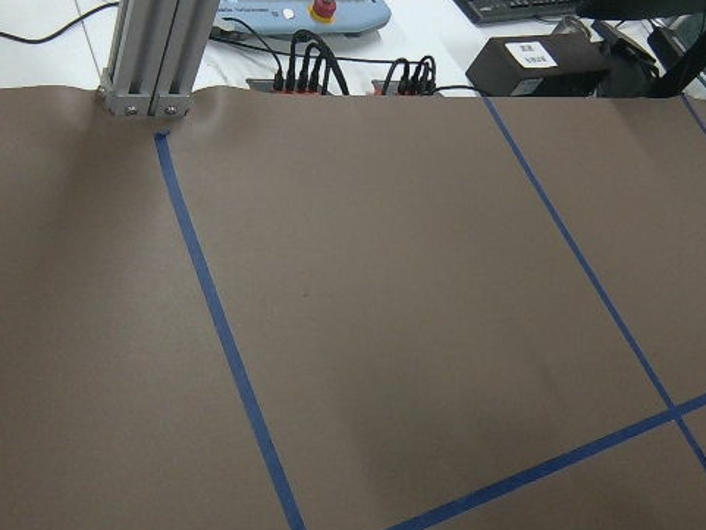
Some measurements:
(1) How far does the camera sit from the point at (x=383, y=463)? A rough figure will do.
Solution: Approximately 49 cm.
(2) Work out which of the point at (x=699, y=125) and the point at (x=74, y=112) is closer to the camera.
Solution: Closer: the point at (x=74, y=112)
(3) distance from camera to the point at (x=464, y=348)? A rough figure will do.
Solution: The camera is 58 cm from the point at (x=464, y=348).
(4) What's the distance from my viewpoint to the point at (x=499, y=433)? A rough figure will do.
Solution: 54 cm from the camera.
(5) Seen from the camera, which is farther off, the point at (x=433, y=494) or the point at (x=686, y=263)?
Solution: I'd go with the point at (x=686, y=263).
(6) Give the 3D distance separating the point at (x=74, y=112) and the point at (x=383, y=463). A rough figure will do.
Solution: Just about 36 cm.
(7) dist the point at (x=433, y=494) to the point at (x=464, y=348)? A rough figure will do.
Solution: approx 13 cm
